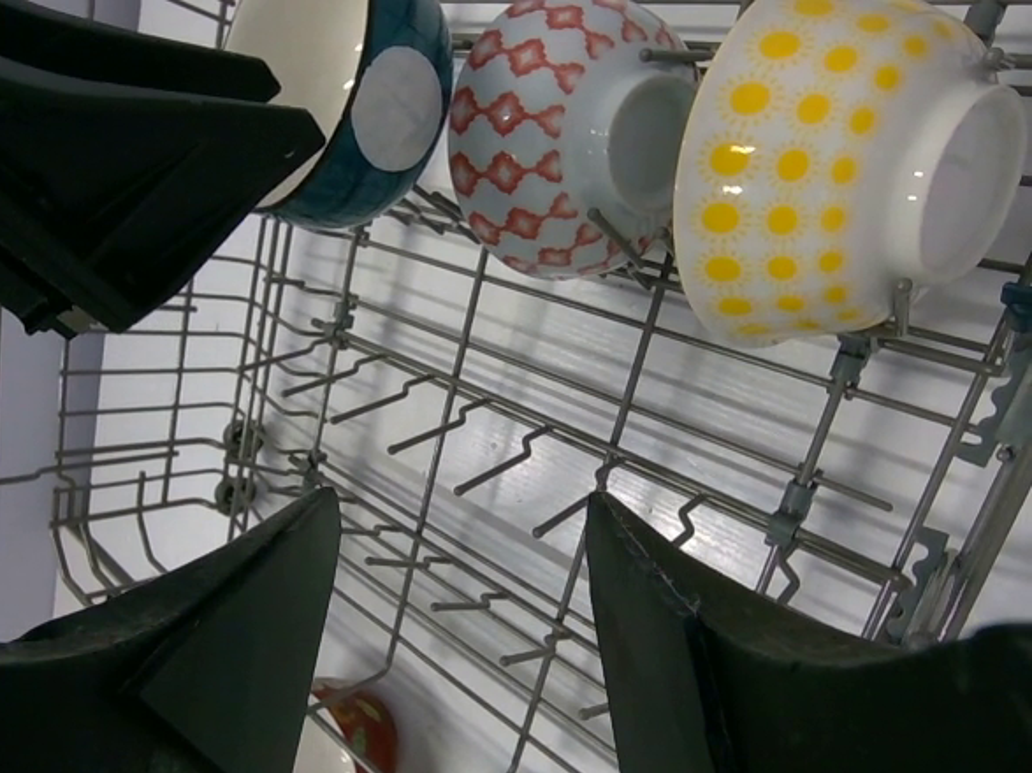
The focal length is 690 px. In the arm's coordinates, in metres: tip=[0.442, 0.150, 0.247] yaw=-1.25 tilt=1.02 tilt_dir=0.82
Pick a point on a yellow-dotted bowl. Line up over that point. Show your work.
Yellow-dotted bowl: at (853, 148)
Where the gripper would land: (775, 444)
Error right in the picture ~ 0.059 m
Error up in the picture ~ 0.088 m
Picture right, in the arm's axes = (cos(yaw), sin(yaw)) = (cos(-1.25), sin(-1.25)) = (0.315, -0.949)
Picture up, in the arm's axes = (-sin(yaw), cos(yaw)) = (0.949, 0.315)
Move = error right * picture right + error up * picture up = 0.059 * (0.315, -0.949) + 0.088 * (0.949, 0.315) = (0.102, -0.028) m
Target = tip + move = (0.442, 0.150) + (0.102, -0.028) = (0.544, 0.122) m
Length of the move = sqrt(0.102**2 + (-0.028)**2) = 0.106 m
Already lined up (within 0.02 m)? 0.106 >= 0.02, so no
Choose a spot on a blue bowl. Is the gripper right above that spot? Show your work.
Blue bowl: at (382, 144)
Where the gripper would land: (775, 444)
Error right in the picture ~ -0.086 m
Error up in the picture ~ 0.113 m
Picture right, in the arm's axes = (cos(yaw), sin(yaw)) = (cos(-1.25), sin(-1.25)) = (0.315, -0.949)
Picture up, in the arm's axes = (-sin(yaw), cos(yaw)) = (0.949, 0.315)
Move = error right * picture right + error up * picture up = -0.086 * (0.315, -0.949) + 0.113 * (0.949, 0.315) = (0.080, 0.117) m
Target = tip + move = (0.442, 0.150) + (0.080, 0.117) = (0.522, 0.267) m
Length of the move = sqrt(0.080**2 + 0.117**2) = 0.142 m
Lined up (within 0.02 m)? 0.142 >= 0.02, so no
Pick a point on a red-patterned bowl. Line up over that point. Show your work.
Red-patterned bowl: at (568, 122)
Where the gripper would land: (775, 444)
Error right in the picture ~ -0.036 m
Error up in the picture ~ 0.121 m
Picture right, in the arm's axes = (cos(yaw), sin(yaw)) = (cos(-1.25), sin(-1.25)) = (0.315, -0.949)
Picture up, in the arm's axes = (-sin(yaw), cos(yaw)) = (0.949, 0.315)
Move = error right * picture right + error up * picture up = -0.036 * (0.315, -0.949) + 0.121 * (0.949, 0.315) = (0.103, 0.072) m
Target = tip + move = (0.442, 0.150) + (0.103, 0.072) = (0.545, 0.222) m
Length of the move = sqrt(0.103**2 + 0.072**2) = 0.126 m
Already lined up (within 0.02 m)? 0.126 >= 0.02, so no
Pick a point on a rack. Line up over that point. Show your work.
Rack: at (361, 361)
Where the gripper would land: (775, 444)
Error right in the picture ~ -0.247 m
Error up in the picture ~ 0.046 m
Picture right, in the arm's axes = (cos(yaw), sin(yaw)) = (cos(-1.25), sin(-1.25)) = (0.315, -0.949)
Picture up, in the arm's axes = (-sin(yaw), cos(yaw)) = (0.949, 0.315)
Move = error right * picture right + error up * picture up = -0.247 * (0.315, -0.949) + 0.046 * (0.949, 0.315) = (-0.034, 0.249) m
Target = tip + move = (0.442, 0.150) + (-0.034, 0.249) = (0.408, 0.399) m
Length of the move = sqrt((-0.034)**2 + 0.249**2) = 0.251 m
Already lined up (within 0.02 m)? 0.251 >= 0.02, so no
